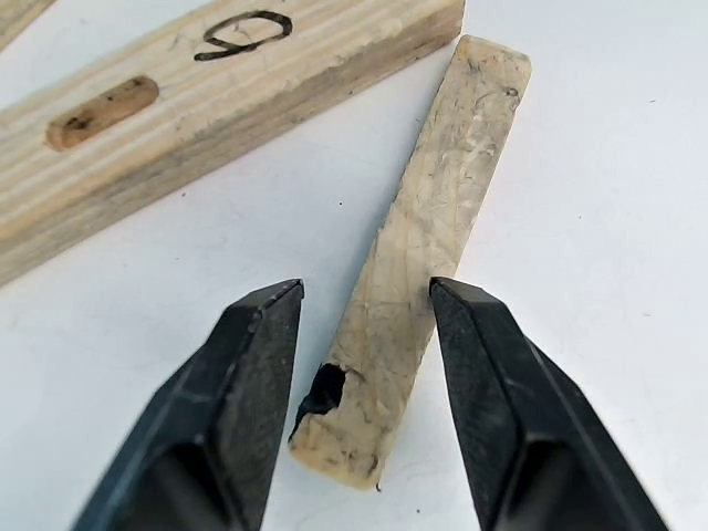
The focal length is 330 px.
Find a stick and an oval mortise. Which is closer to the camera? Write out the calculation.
Stick: at (350, 414), depth ≈ 8.9 cm
Oval mortise: at (134, 94), depth ≈ 11.1 cm
Depths: 8.9 < 11.1
Closer: stick
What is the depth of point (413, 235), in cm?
10.4
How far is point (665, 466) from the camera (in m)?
0.10
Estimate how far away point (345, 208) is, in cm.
12.0
